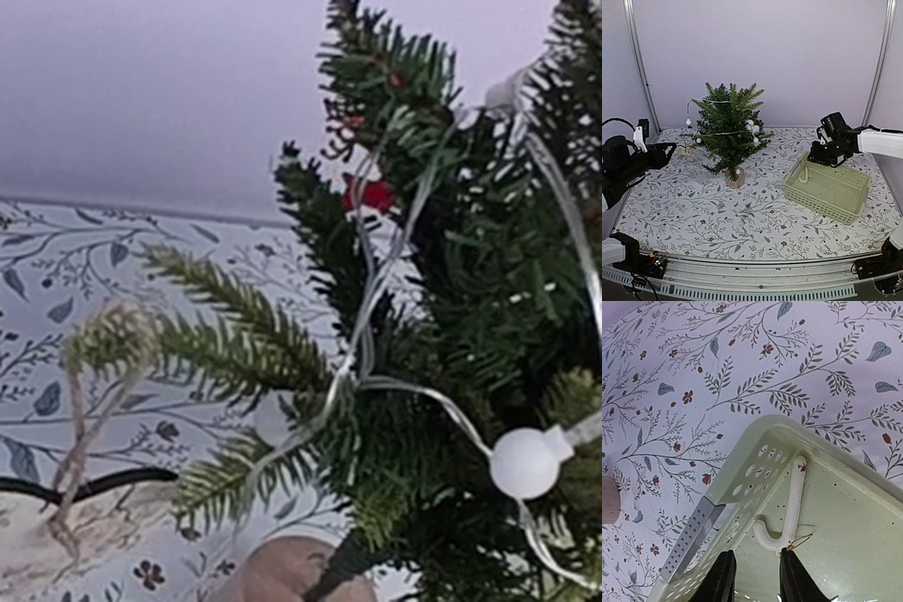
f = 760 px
> Say the depth of the heart ornament located at (34, 532). [millimeters]
180
> Check: the surface at (222, 167) nearer than 1000 millimeters to camera? (yes/no)
Yes
> i need the depth for the surface at (160, 461)
[millimeters]
437
